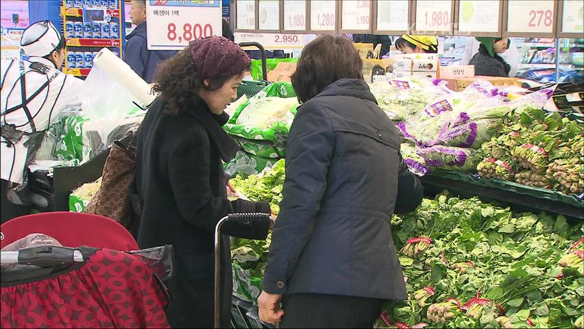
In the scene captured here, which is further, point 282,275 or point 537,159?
point 537,159

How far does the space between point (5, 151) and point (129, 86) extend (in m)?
2.79

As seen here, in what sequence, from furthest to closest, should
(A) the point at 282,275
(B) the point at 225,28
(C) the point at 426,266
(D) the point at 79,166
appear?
(B) the point at 225,28, (D) the point at 79,166, (C) the point at 426,266, (A) the point at 282,275

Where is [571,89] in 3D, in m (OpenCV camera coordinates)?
(1.51, -0.40, 3.48)

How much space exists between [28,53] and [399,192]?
475 cm

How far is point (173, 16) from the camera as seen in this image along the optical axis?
16.4 ft

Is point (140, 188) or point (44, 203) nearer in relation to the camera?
point (140, 188)

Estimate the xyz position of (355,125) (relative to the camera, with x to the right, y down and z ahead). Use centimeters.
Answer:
(24, -15, 248)

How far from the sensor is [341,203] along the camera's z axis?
2.43 metres

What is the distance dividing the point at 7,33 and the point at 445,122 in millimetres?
8722

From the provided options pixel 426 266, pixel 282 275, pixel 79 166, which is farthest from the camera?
pixel 79 166

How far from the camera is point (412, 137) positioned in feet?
12.1

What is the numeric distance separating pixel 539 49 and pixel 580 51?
28.3 inches

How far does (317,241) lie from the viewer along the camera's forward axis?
2.43 m

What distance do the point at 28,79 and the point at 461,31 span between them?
3566mm

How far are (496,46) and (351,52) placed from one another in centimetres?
575

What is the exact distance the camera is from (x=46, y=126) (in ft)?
18.1

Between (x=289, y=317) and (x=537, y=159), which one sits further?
(x=537, y=159)

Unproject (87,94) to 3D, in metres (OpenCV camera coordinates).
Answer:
(-1.78, -0.60, 5.60)

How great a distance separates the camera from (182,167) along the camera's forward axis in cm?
272

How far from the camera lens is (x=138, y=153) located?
314 cm

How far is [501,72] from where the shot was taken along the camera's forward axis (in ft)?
25.5

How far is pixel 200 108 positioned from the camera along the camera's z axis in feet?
9.25
